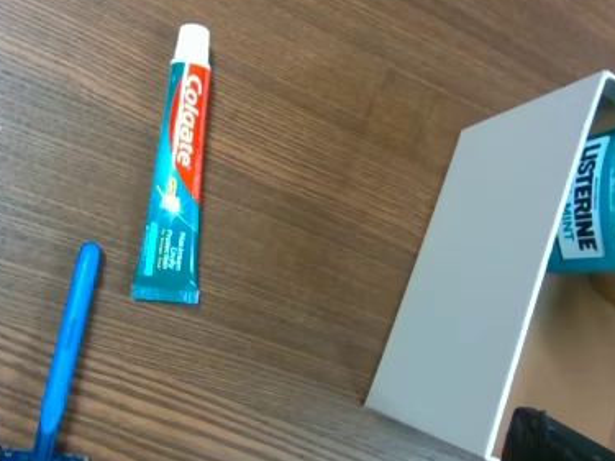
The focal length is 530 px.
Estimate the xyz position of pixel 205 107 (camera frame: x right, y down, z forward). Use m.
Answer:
(-0.053, -0.064, 0.274)

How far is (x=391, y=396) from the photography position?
289 millimetres

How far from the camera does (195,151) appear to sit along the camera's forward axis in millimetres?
269

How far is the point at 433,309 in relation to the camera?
28.8cm

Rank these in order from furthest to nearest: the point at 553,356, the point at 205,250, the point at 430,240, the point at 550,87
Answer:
1. the point at 550,87
2. the point at 553,356
3. the point at 430,240
4. the point at 205,250

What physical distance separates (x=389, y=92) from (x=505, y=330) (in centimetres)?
16.8

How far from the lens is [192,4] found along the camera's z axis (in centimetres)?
29.5

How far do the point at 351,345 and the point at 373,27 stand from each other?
195 millimetres

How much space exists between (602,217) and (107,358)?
0.241 m

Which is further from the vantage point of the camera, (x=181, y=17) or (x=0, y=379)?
(x=181, y=17)

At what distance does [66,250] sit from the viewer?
0.255 metres

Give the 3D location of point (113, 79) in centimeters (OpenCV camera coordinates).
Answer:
(-10.2, -8.0, 27.4)

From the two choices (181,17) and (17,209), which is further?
(181,17)

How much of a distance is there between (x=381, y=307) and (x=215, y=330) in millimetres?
100

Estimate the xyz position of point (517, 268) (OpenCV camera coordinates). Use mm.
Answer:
(92, 17, 245)

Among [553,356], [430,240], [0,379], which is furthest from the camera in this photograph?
[553,356]

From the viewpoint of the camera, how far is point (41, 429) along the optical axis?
23.4cm

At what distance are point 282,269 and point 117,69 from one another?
5.50 inches

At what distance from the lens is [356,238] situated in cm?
31.8

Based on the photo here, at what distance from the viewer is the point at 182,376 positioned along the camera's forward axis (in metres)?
0.271

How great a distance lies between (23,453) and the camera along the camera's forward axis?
9.20 inches
